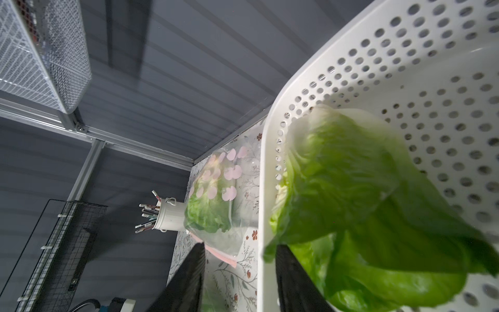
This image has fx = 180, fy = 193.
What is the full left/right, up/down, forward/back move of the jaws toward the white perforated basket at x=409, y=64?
16.0 cm to the right, 8.4 cm up and 12.5 cm forward

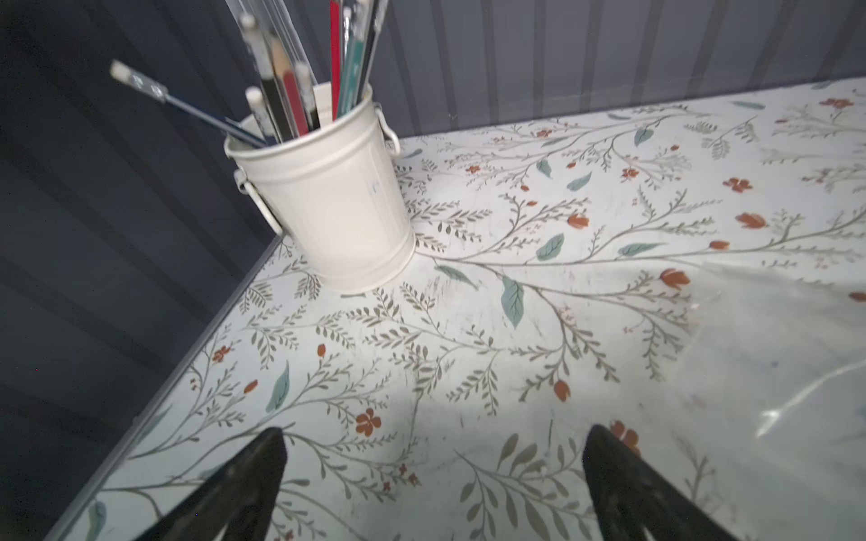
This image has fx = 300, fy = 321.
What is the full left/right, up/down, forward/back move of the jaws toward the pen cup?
6.6 cm to the left, 5.0 cm up and 11.8 cm forward

